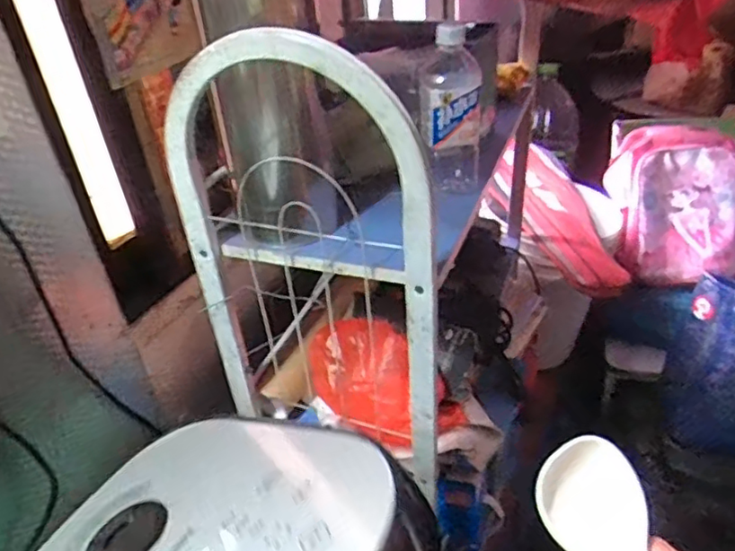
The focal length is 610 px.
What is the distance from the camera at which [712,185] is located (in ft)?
5.359

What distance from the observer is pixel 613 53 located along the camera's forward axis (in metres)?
2.334

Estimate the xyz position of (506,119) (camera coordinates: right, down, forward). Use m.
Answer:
(0.221, -0.248, 0.978)

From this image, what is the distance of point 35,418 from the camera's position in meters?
0.703

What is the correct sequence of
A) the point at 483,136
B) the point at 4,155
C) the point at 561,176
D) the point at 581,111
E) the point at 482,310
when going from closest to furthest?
1. the point at 4,155
2. the point at 483,136
3. the point at 482,310
4. the point at 561,176
5. the point at 581,111

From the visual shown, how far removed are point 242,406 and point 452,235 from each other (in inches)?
14.93

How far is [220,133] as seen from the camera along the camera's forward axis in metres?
0.667

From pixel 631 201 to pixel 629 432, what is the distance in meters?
0.588

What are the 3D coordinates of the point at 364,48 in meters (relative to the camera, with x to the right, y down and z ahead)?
(-0.004, -0.292, 0.787)

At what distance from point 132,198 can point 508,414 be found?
723 mm

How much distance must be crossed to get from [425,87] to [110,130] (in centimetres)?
38.1

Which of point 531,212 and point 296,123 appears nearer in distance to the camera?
point 296,123

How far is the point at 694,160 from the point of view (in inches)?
65.64

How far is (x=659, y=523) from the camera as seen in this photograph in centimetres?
145.4

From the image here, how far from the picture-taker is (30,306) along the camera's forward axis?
66.3 centimetres

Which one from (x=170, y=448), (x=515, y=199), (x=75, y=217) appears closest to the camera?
(x=170, y=448)

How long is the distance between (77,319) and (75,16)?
0.334 m

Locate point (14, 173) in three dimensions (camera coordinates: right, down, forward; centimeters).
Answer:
(-35.3, -10.2, 61.5)

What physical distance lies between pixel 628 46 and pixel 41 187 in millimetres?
2170

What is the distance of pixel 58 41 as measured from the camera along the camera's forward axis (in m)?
0.667

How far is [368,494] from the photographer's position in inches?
15.14

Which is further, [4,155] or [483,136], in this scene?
[483,136]

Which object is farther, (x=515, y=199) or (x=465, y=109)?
(x=515, y=199)
